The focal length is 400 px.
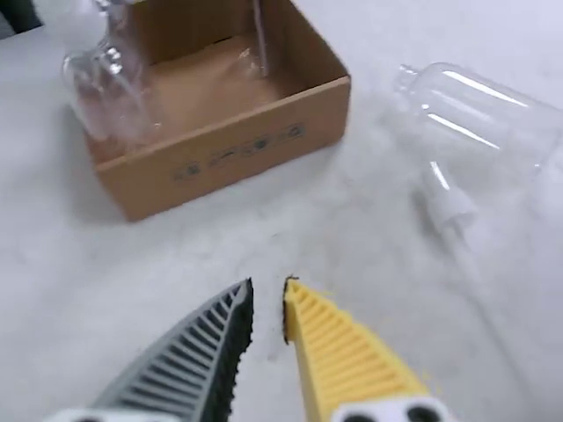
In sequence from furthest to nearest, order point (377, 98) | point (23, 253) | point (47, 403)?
point (377, 98) → point (23, 253) → point (47, 403)

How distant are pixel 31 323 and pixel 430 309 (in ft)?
0.725

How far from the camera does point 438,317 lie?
0.210 metres

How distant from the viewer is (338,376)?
0.289 feet

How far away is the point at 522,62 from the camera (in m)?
0.304

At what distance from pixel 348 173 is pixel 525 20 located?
220 millimetres

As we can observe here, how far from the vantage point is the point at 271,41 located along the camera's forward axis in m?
0.328

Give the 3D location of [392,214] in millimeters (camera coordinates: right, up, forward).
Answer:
(68, -2, 244)

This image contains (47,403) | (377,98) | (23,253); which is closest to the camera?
(47,403)

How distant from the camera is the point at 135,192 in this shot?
0.237 m

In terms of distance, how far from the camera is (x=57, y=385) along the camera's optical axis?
20.5 centimetres

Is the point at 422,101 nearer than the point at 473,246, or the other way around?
the point at 473,246

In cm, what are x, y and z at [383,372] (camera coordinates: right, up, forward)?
(2.2, -3.5, 8.8)

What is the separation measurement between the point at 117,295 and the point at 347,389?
0.181 m

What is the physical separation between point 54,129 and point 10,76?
93mm

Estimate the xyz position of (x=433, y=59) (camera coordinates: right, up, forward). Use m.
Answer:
(0.119, 0.120, 0.314)

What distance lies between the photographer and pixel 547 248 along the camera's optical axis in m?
0.226

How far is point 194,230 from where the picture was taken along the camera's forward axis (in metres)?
0.248

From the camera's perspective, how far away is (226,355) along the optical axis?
0.319 ft

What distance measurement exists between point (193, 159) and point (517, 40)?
0.910 ft

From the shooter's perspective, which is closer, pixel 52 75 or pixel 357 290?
pixel 357 290

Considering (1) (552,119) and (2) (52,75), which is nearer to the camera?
(1) (552,119)

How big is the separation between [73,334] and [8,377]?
3.8cm
